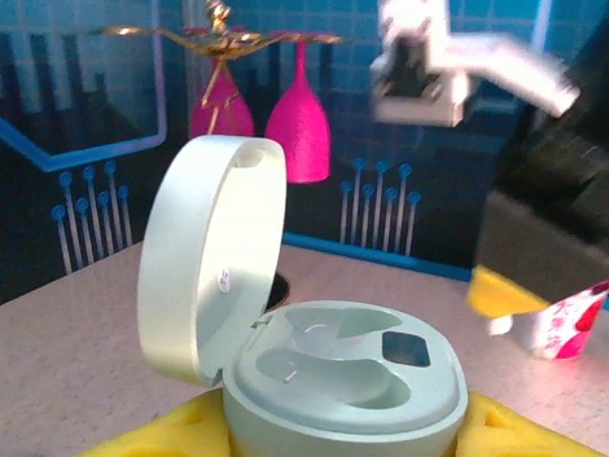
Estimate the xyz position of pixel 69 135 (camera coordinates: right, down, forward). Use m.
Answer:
(-0.295, -0.117, 0.655)

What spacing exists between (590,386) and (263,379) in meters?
0.502

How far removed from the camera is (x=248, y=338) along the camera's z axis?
0.285 feet

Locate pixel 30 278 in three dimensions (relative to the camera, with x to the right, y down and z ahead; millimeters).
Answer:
(-335, 62, 635)

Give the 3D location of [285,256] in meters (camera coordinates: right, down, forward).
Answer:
(-0.027, 0.043, 0.754)

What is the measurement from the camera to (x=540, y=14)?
612 millimetres

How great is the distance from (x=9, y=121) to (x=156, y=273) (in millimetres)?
615

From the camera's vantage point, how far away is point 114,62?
0.700 metres

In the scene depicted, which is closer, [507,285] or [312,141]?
[507,285]

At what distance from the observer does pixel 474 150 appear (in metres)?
0.691

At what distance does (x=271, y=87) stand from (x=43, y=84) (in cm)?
32.3

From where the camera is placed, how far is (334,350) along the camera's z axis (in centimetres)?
8.4

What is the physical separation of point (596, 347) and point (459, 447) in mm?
563

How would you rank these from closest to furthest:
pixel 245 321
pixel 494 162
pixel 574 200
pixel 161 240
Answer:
pixel 161 240
pixel 245 321
pixel 574 200
pixel 494 162

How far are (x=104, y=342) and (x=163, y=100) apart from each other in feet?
1.347

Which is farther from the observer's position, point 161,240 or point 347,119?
point 347,119

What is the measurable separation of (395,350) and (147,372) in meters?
0.447

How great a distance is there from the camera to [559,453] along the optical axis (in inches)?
2.53

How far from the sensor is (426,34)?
0.580 feet

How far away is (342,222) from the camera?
32.25 inches

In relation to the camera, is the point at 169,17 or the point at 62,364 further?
the point at 169,17

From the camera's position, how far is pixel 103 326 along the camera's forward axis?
562 millimetres

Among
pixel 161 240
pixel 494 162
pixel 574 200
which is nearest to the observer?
pixel 161 240
